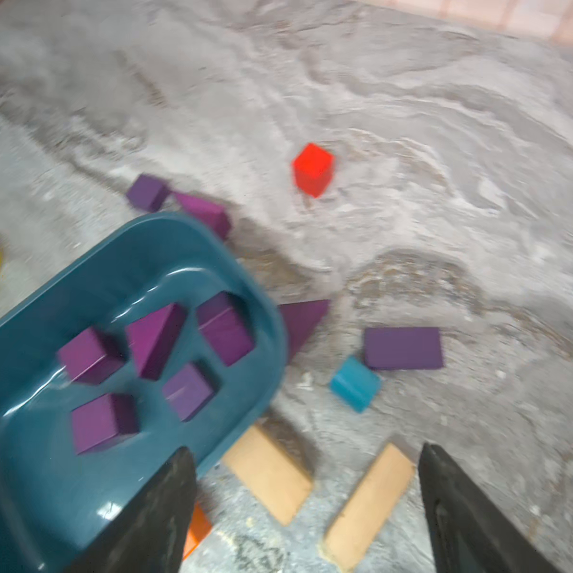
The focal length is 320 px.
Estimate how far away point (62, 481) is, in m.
0.243
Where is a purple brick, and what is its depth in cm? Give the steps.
Position in the image: (398, 349)
Edge pixels: (363, 348), (441, 347)
Apparent span = sqrt((441 - 363)^2 + (348 - 347)^2) = 78 px
Actual span: about 6.1 cm
Distance from the camera = focal length * actual span / apparent span = 320 * 6.1 / 78 = 25.0 cm
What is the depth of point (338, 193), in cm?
32.2
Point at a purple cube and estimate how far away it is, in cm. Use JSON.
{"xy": [105, 422], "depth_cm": 22.7}
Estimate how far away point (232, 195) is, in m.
0.327
